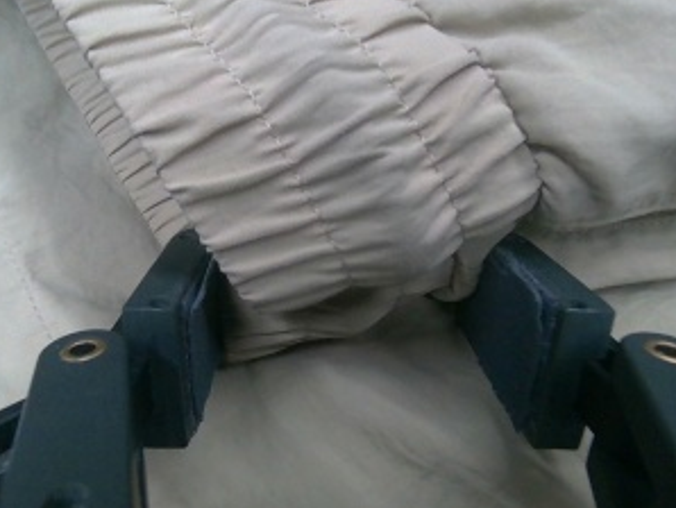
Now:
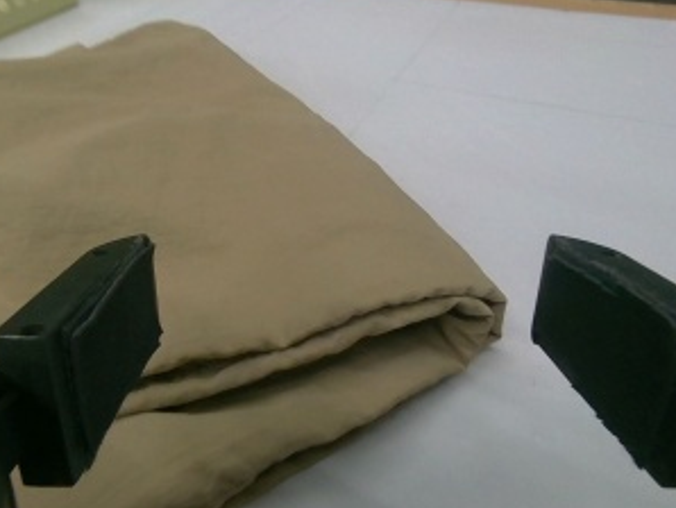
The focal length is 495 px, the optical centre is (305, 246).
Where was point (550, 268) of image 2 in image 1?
on the gripper
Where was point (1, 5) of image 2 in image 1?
out of view
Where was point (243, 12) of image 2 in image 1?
out of view
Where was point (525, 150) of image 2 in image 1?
out of view
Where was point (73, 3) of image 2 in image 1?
out of view
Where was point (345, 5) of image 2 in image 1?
out of view
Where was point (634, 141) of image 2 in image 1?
out of view
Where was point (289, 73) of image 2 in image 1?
out of view
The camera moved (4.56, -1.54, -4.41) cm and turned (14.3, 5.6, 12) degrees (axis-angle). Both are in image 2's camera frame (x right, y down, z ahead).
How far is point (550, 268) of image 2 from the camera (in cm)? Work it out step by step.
Match in image 1: it moves with the camera, so can't triangulate
Depth ~ 9.1 cm
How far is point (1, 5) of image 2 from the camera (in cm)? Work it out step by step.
Match in image 1: out of view, so can't triangulate
Depth ~ 39.2 cm
